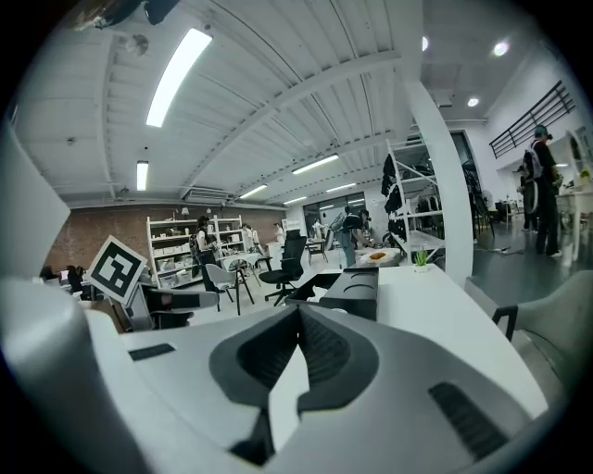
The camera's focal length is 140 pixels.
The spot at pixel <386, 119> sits 6 feet from the camera.
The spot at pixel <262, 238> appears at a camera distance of 17 feet.
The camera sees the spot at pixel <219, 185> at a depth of 13 feet.
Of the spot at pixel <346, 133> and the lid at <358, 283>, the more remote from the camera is the spot at pixel <346, 133>.
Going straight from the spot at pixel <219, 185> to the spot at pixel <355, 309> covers 16 feet.
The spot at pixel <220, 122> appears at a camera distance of 5 feet.
